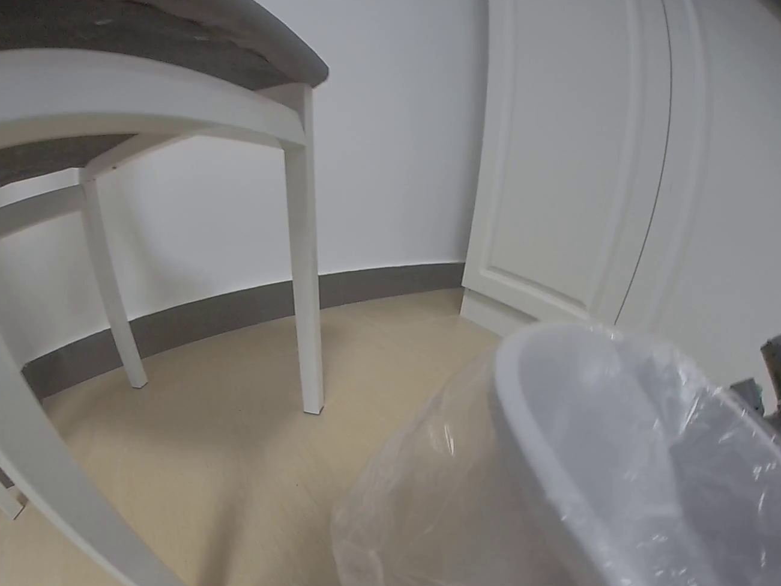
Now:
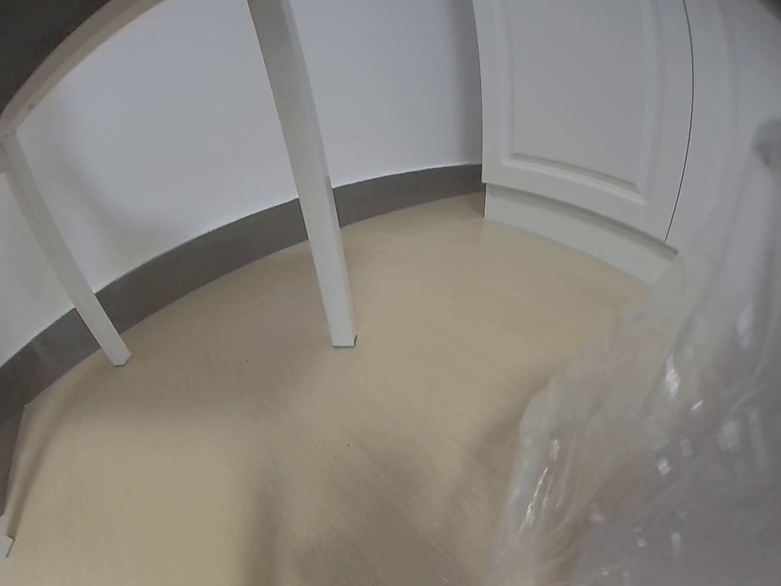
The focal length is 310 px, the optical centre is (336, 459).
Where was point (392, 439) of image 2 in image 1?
[328, 485]
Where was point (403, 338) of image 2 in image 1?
[356, 413]
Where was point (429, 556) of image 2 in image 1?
[333, 565]
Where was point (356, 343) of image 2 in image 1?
[321, 412]
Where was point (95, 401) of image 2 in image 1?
[112, 412]
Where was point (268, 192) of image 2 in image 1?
[283, 268]
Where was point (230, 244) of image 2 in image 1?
[244, 305]
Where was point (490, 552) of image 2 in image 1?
[375, 569]
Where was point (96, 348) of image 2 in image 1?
[117, 367]
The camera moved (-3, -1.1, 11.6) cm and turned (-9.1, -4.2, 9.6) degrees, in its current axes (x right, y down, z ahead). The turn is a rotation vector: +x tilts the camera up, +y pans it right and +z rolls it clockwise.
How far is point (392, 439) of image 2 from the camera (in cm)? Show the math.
Same point in image 1: (328, 485)
Lens distortion: small
Corrected for the turn = (328, 485) rotated by (9.1, 4.2, -9.6) degrees = (351, 435)
Parallax in x = 351 - 392 = -41 px
Pixels from centre = 351 - 336 = 15 px
Depth = (focal length * move right - pixels from centre * move ahead) / parallax = (310 * (-3) - 15 * 11.6) / (-41) = (-930 - 174) / (-41) = -1104 / (-41) = 26.9 cm
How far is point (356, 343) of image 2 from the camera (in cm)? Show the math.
Same point in image 1: (321, 412)
Lens distortion: small
Corrected for the turn = (321, 412) rotated by (9.1, 4.2, -9.6) degrees = (331, 362)
Parallax in x = 331 - 356 = -25 px
Pixels from centre = 331 - 336 = -5 px
Depth = (focal length * move right - pixels from centre * move ahead) / parallax = (310 * (-3) - (-5) * 11.6) / (-25) = (-930 - (-58)) / (-25) = -872 / (-25) = 34.9 cm
